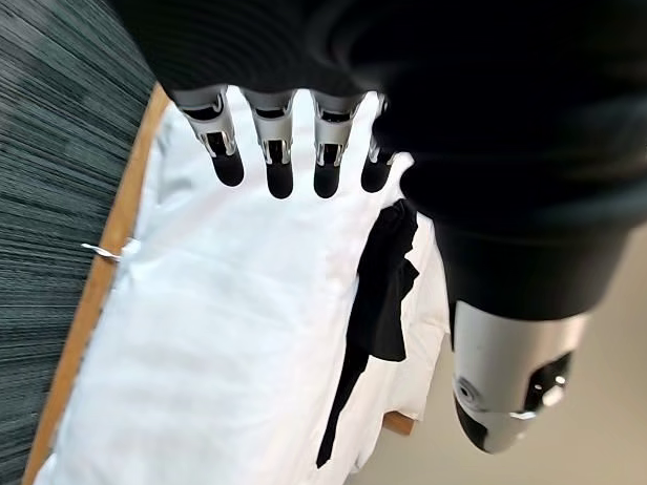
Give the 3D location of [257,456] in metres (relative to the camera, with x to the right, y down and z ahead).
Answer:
(-0.064, 0.210, 0.312)

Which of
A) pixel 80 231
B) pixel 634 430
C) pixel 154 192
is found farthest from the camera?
pixel 634 430

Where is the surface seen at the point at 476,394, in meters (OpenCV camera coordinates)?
(0.047, 0.047, 0.098)

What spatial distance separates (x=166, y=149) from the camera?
0.408m

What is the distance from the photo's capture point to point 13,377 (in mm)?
573

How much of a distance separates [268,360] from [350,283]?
12.7 centimetres

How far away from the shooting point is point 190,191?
36.9 cm

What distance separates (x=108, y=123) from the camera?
2.185 ft

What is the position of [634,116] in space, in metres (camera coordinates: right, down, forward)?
(0.046, -0.019, 0.049)

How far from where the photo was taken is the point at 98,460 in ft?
0.992

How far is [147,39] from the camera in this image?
2.91 inches

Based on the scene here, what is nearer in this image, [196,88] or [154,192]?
[196,88]

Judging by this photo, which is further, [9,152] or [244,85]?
[9,152]

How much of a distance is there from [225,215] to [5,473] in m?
0.695

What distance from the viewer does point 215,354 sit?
1.064 feet

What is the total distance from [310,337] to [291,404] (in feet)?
0.236

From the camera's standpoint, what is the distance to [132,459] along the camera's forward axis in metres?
0.298

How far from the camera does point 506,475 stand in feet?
3.739

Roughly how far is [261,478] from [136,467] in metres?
0.115

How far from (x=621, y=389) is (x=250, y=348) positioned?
148.4 cm

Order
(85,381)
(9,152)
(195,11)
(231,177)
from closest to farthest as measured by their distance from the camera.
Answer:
(195,11)
(231,177)
(85,381)
(9,152)

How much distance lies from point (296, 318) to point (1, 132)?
0.543m

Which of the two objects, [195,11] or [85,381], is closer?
[195,11]
